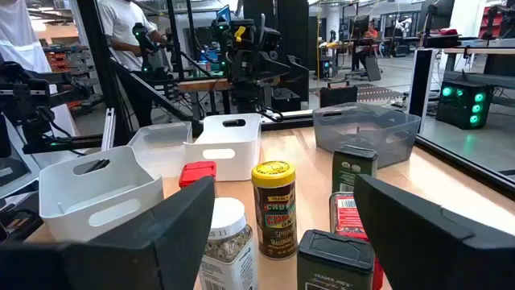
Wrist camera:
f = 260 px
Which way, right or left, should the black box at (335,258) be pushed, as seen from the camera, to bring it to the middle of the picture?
Left
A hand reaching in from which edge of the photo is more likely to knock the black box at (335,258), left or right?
Right
